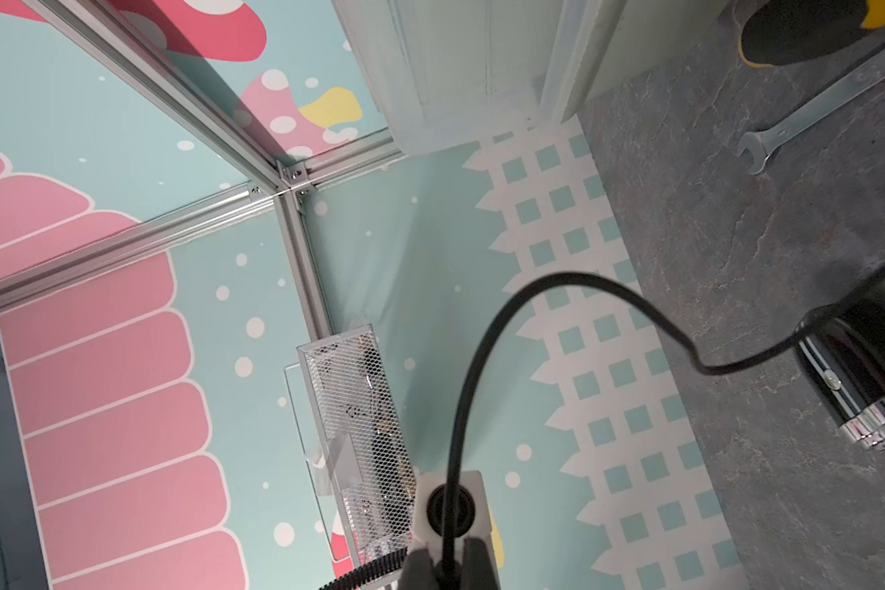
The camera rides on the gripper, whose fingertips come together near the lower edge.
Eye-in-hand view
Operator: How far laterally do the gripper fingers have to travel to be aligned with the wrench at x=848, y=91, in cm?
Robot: 19.1 right
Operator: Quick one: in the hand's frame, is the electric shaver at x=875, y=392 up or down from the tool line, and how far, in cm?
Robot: 3.5 down
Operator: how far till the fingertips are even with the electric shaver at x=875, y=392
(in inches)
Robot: 4.8
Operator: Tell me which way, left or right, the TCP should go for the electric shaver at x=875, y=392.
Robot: right
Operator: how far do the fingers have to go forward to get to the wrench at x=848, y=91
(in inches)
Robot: 7.0
